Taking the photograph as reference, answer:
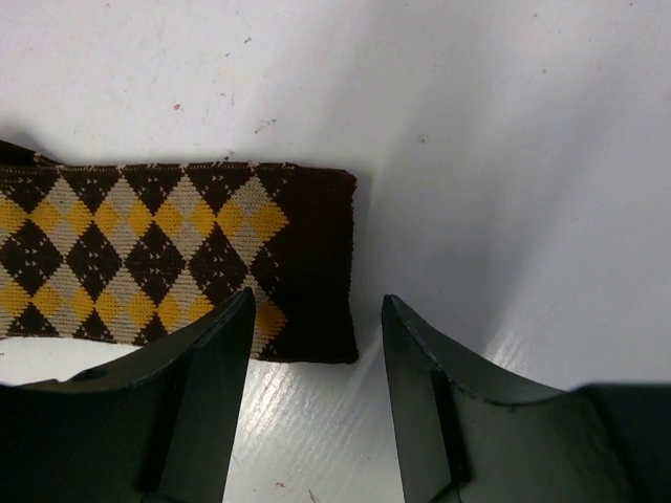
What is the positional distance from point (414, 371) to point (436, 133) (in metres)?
0.09

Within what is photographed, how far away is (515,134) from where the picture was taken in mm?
140

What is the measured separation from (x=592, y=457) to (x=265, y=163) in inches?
5.46

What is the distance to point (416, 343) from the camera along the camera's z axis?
0.317 feet

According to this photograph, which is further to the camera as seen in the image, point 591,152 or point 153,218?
point 153,218

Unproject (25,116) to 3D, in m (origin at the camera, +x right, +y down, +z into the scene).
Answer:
(-0.144, -0.064, 0.189)

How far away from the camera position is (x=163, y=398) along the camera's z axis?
0.07 m

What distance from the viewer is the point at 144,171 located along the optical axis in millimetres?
163

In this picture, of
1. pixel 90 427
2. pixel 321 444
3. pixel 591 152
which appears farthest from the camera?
pixel 321 444

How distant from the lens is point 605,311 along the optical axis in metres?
0.14

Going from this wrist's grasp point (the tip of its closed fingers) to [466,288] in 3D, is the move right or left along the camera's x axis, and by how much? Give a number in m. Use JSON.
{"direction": "right", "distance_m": 0.053}

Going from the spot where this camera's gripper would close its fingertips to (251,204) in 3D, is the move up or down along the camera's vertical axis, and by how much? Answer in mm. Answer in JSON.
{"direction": "up", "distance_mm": 36}

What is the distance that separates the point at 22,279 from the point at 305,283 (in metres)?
0.13

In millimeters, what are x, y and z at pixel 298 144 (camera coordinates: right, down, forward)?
(-14, -43, 159)

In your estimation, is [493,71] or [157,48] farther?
[157,48]

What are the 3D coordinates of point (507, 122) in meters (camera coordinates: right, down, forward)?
(0.060, -0.046, 0.141)

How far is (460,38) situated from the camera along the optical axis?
5.62 inches

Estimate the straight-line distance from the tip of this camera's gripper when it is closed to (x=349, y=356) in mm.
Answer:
22

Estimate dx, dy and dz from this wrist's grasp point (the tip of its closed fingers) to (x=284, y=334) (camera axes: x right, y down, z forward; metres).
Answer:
(-0.012, 0.012, 0.003)

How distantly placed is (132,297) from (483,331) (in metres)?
0.14

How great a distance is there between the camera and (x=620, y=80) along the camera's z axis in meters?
0.13

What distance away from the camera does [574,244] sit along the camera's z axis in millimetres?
138

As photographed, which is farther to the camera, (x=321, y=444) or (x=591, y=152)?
(x=321, y=444)

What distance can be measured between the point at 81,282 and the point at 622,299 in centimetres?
20.8

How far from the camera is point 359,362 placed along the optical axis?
0.16 meters

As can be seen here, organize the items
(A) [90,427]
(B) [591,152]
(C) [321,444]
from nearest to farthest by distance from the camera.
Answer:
(A) [90,427], (B) [591,152], (C) [321,444]
